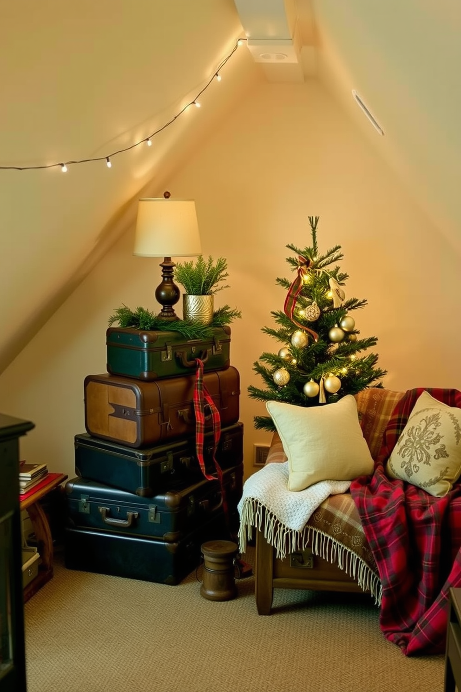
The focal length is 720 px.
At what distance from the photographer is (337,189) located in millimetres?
3943

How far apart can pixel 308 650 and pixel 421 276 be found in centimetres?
209

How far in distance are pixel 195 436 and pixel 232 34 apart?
1749mm

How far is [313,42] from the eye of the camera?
10.7ft

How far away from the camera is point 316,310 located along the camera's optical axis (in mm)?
3340

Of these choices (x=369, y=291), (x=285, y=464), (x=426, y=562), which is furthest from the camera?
(x=369, y=291)

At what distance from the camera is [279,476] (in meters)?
2.93

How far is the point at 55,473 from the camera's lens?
3.47 metres

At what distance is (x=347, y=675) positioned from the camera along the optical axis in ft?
8.03

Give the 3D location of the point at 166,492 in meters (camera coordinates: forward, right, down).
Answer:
(3.15, -0.28, 0.64)

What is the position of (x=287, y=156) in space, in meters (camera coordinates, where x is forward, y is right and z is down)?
(3.98, 0.31, -1.04)

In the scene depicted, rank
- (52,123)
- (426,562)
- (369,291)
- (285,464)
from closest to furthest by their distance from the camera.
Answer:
(52,123)
(426,562)
(285,464)
(369,291)

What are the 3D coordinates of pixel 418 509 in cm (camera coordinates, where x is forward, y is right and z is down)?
(266, 69, 60)

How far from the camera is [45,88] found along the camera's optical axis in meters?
1.93

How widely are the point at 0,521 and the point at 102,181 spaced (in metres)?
1.78

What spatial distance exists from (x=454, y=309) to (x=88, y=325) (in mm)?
2013

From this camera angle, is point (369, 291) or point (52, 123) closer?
point (52, 123)

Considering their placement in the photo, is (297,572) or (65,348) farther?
(65,348)

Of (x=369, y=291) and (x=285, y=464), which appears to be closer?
(x=285, y=464)

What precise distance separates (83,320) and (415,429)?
1995mm

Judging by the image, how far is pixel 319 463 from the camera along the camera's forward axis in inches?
113

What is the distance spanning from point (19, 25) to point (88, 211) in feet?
4.73

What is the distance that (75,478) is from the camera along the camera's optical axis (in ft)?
10.9
